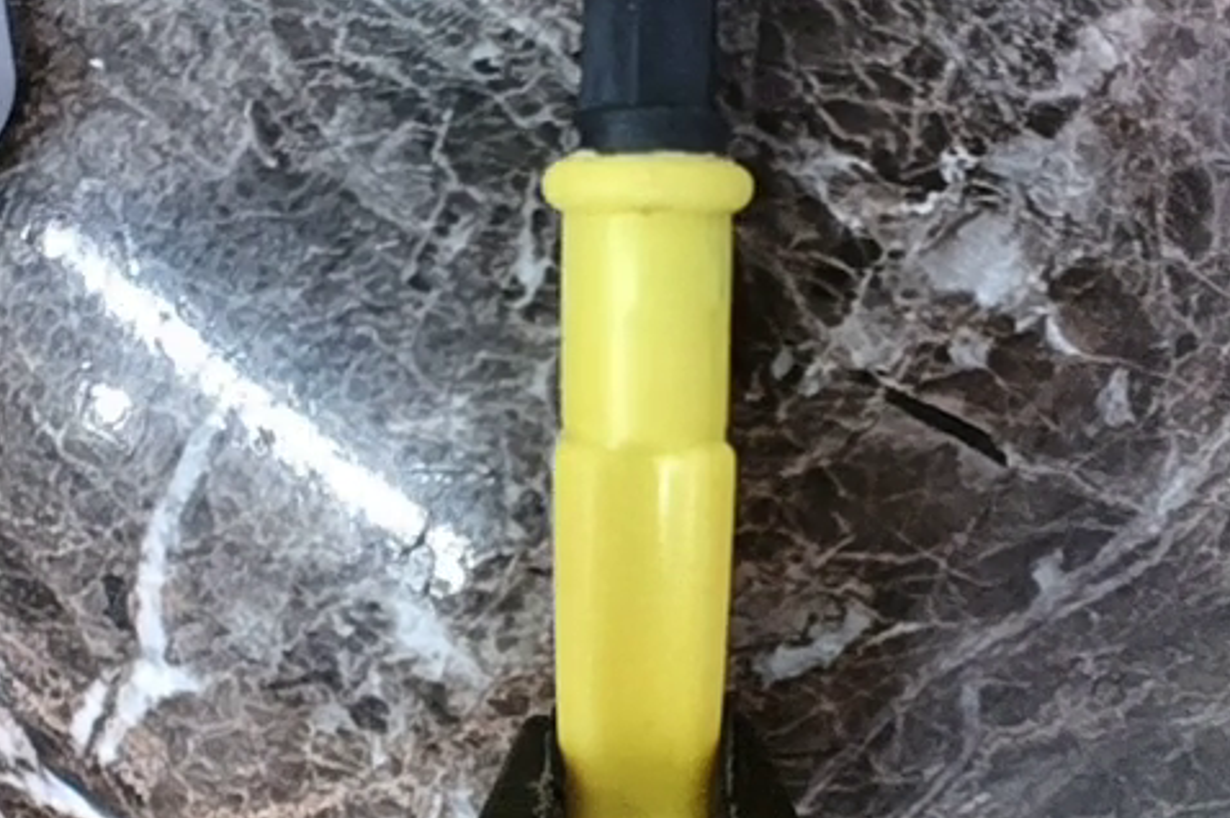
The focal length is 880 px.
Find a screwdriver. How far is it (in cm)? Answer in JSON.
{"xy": [649, 191], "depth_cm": 7.6}
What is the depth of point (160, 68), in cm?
9.7
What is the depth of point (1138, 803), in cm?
9.9
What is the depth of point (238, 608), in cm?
10.3
